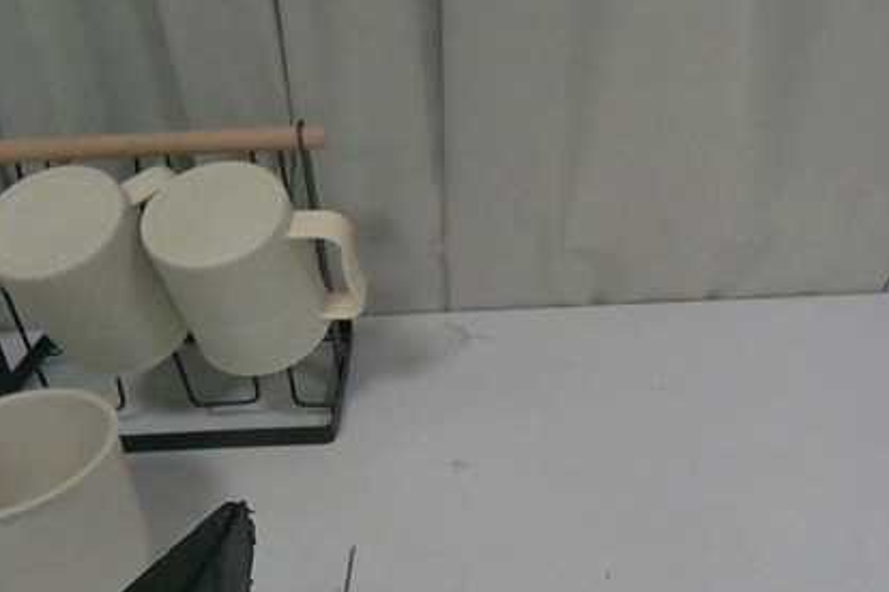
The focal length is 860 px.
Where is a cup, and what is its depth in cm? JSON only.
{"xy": [226, 239], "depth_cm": 42.5}
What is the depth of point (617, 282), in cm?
64.0
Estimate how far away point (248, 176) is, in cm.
44.3
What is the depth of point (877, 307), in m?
0.64
